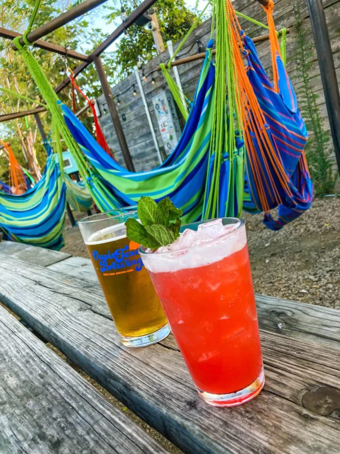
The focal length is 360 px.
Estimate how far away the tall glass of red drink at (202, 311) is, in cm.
46.1
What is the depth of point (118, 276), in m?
0.65
